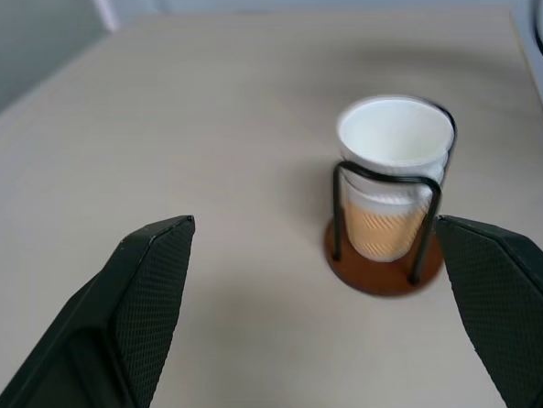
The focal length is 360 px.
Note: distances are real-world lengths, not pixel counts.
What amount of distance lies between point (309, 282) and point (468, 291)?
214 millimetres

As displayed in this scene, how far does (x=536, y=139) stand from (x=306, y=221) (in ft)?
0.849

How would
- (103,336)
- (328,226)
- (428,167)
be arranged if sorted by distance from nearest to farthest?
1. (103,336)
2. (428,167)
3. (328,226)

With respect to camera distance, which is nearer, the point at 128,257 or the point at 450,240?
the point at 128,257

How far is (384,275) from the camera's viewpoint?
0.930 ft

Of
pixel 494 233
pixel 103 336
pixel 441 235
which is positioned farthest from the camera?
pixel 441 235

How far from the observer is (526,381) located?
0.215 ft

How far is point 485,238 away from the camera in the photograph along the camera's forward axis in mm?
79

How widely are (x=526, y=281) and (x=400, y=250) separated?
221 millimetres

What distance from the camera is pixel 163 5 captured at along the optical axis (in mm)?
835

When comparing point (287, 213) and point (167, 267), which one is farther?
point (287, 213)

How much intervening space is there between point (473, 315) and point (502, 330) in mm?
11

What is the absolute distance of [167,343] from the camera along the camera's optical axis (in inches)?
3.23

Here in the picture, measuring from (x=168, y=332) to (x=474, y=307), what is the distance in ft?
0.233

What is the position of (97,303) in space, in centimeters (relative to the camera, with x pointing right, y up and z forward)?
(-2.9, -1.7, 6.1)

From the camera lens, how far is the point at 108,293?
63 millimetres

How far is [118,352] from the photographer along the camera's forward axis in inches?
2.40

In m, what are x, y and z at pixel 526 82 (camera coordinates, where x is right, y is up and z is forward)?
(0.312, 0.148, 0.431)

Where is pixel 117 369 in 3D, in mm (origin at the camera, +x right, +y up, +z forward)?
(-26, -28, 62)

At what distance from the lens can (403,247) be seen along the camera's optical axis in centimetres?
27.7

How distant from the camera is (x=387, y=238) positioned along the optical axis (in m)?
0.265
